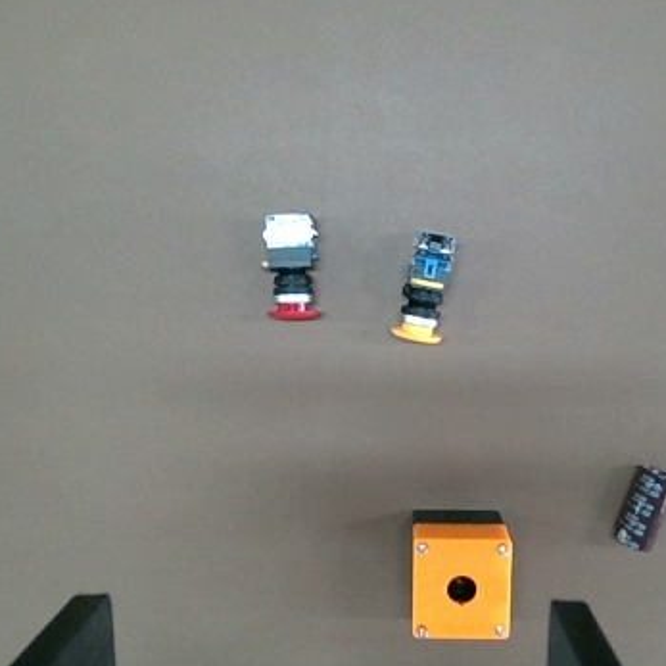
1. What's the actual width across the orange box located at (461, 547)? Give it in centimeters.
I'd estimate 7.2 cm.
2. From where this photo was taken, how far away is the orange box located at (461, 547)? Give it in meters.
I'd estimate 0.543 m.
